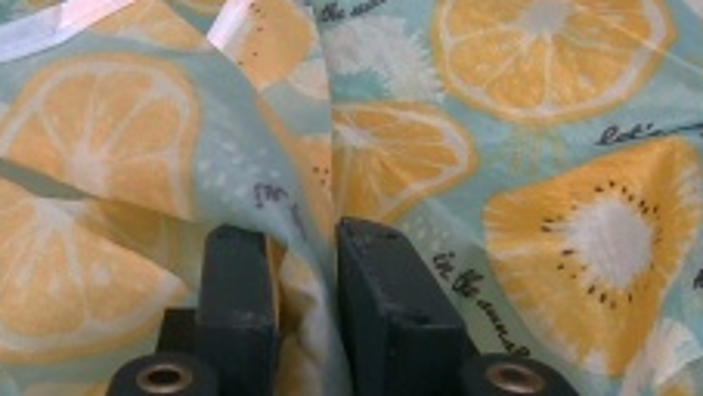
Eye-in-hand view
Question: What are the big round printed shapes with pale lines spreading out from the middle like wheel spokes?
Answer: Citrus fruit slices

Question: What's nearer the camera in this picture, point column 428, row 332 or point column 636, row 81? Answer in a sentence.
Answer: Point column 428, row 332 is nearer.

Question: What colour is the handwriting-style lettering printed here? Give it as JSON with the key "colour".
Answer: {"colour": "black"}

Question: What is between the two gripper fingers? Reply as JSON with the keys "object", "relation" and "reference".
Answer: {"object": "fold of printed cloth", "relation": "between", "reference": "gripper fingers"}

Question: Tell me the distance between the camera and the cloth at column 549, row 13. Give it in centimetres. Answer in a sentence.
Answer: The cloth at column 549, row 13 sits about 16.2 cm away.

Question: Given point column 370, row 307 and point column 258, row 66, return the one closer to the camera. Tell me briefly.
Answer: Point column 370, row 307, it seems.

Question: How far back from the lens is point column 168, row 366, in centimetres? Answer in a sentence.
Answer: Its depth is about 6.9 cm.

